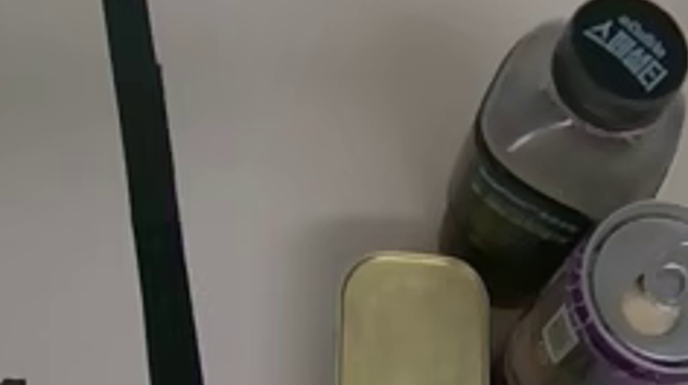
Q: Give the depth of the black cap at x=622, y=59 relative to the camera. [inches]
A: Close to 14 inches.
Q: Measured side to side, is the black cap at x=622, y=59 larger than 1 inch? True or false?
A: True.
